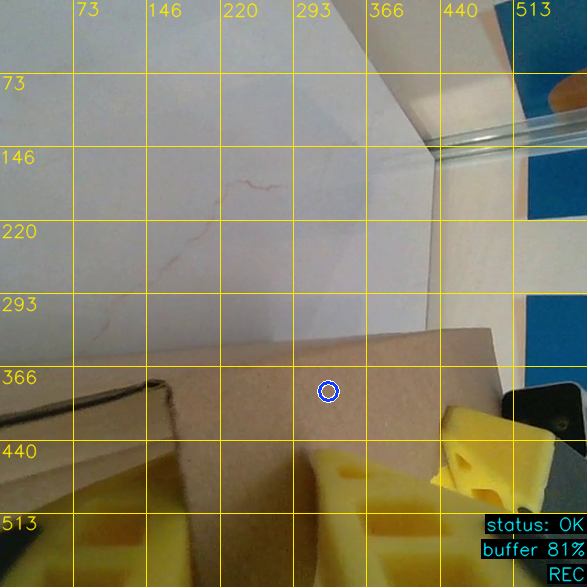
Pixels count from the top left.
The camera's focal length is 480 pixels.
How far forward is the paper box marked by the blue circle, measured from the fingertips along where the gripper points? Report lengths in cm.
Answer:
2.2
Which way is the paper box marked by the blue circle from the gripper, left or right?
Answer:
right
